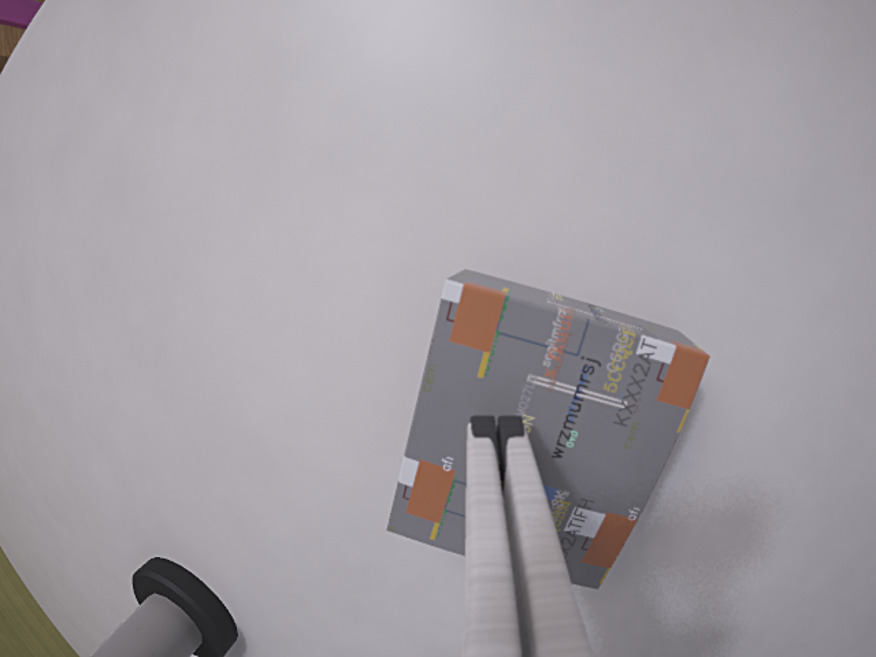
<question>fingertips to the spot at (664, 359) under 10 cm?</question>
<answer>yes</answer>
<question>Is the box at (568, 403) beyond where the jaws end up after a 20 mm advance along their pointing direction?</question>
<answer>no</answer>
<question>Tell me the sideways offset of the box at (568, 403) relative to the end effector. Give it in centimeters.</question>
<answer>I'd say 2.3 cm right.</answer>
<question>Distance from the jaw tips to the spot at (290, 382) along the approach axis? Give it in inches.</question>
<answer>2.4 in in the pointing direction.</answer>
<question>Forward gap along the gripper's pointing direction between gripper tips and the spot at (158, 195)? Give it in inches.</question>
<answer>4.0 in.</answer>
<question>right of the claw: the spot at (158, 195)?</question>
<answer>no</answer>
